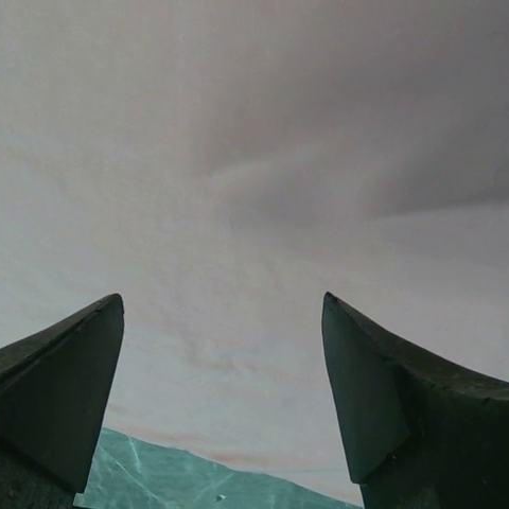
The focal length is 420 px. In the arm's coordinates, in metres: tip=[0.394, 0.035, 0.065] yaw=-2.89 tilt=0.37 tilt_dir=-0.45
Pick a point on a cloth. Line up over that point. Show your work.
Cloth: at (238, 159)
Where the gripper would land: (257, 227)
Offset right in the picture ≈ -0.009 m
Offset up in the picture ≈ 0.032 m
Picture right, in the arm's axes = (cos(yaw), sin(yaw)) = (cos(-2.89), sin(-2.89)) = (-0.969, -0.249)
Picture up, in the arm's axes = (-sin(yaw), cos(yaw)) = (0.249, -0.969)
Move = offset right · picture right + offset up · picture up = -0.009 · (-0.969, -0.249) + 0.032 · (0.249, -0.969) = (0.017, -0.029) m
Target = tip + move = (0.394, 0.035) + (0.017, -0.029) = (0.411, 0.006) m
Distance to move = √(0.017² + (-0.029)²) = 0.034 m
Lined up before the move (within 0.02 m)? 0.034 ≥ 0.02, so no
